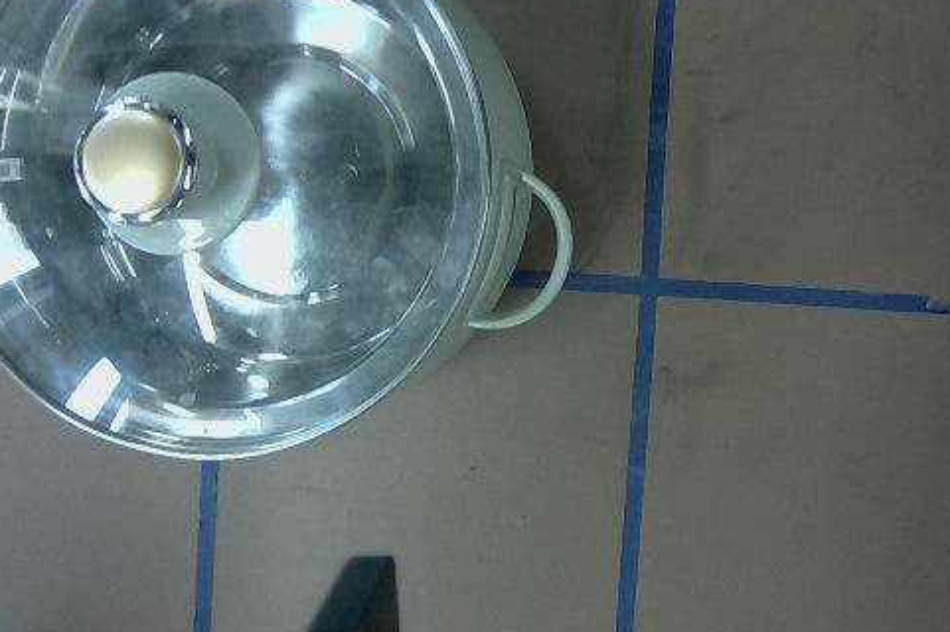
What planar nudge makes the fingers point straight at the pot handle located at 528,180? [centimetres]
Left 4.4 centimeters, up 5.8 centimeters

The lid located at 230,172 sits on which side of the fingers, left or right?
Left

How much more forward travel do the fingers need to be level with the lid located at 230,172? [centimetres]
19.2 centimeters

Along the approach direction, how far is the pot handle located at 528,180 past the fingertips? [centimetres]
23.9 centimeters

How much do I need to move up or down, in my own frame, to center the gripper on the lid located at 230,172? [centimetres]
Up 6.3 centimeters

